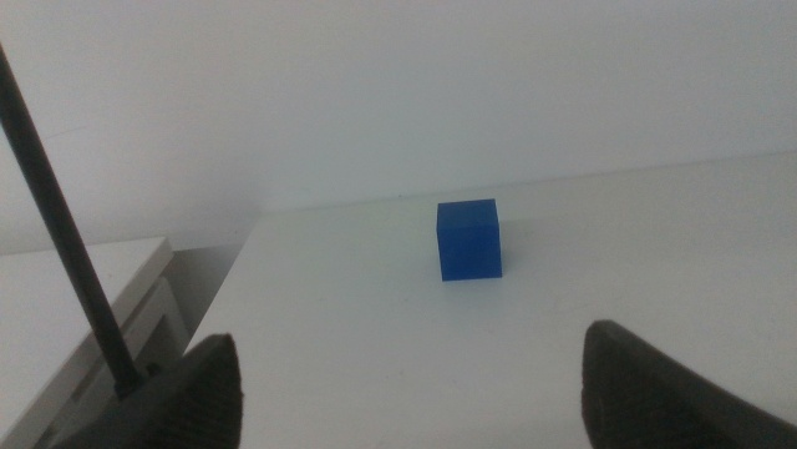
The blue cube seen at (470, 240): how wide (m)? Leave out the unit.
0.049
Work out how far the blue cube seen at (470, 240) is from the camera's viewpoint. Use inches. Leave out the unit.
18.0
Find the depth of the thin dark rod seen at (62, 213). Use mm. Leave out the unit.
421
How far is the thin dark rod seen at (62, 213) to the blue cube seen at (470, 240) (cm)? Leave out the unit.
31.0
